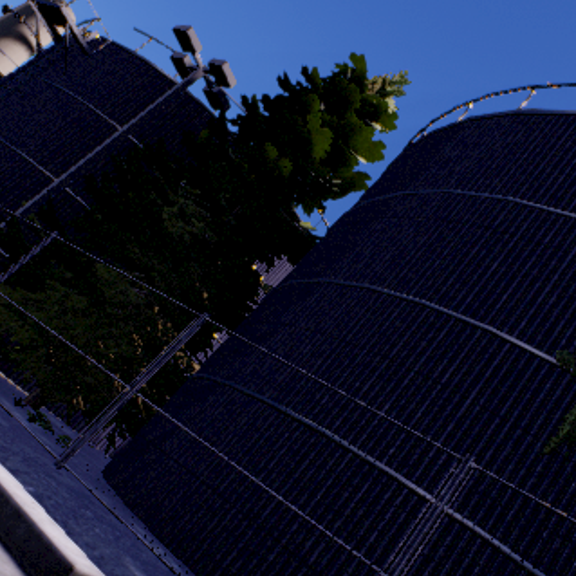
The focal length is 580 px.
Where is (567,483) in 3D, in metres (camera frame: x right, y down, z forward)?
(4.21, 2.93, 7.91)

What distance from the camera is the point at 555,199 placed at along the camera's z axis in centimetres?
1122

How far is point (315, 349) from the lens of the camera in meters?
11.1

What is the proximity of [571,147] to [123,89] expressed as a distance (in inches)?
707

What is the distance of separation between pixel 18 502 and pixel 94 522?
119 inches

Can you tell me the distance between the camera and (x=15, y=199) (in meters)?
22.2

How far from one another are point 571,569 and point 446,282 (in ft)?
17.8

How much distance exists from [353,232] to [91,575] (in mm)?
11404

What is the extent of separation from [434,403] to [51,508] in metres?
5.68

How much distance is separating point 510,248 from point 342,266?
3767 mm

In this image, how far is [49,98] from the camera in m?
24.5

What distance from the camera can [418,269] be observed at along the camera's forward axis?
11.4 meters

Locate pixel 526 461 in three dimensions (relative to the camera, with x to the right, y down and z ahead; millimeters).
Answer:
(3655, 2651, 8172)

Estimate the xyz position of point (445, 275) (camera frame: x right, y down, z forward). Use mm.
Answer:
(3077, -216, 10916)

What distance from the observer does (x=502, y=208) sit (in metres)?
11.6

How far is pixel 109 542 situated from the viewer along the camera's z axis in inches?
250

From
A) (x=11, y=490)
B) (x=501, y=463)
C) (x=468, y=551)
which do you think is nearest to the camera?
(x=11, y=490)

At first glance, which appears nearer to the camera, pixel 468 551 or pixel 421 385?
pixel 468 551

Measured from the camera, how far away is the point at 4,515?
13.4 feet

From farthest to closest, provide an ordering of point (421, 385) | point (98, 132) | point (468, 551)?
1. point (98, 132)
2. point (421, 385)
3. point (468, 551)

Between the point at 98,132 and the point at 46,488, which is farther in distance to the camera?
the point at 98,132

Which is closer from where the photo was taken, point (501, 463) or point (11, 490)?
point (11, 490)

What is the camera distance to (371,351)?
1037 centimetres
